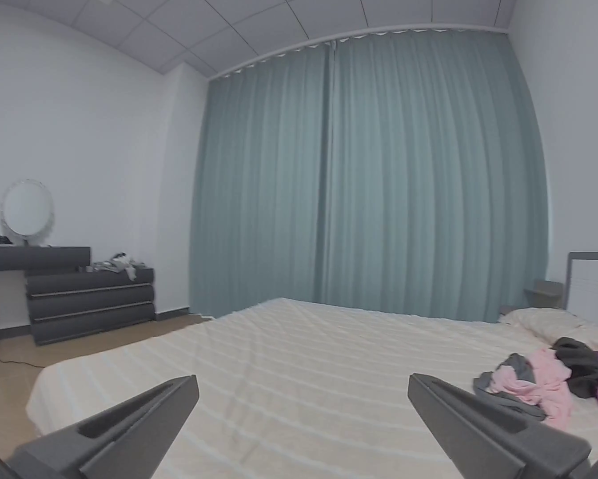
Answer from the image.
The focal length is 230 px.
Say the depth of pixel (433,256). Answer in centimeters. Looks like 150.1 cm.
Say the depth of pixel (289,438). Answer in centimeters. Looks like 33.9 cm.
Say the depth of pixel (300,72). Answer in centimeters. Looks like 207.0 cm.
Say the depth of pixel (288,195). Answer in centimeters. Looks like 198.2 cm.
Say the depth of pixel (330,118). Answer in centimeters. Looks like 190.0 cm.
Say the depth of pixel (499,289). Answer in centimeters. Looks like 133.2 cm.
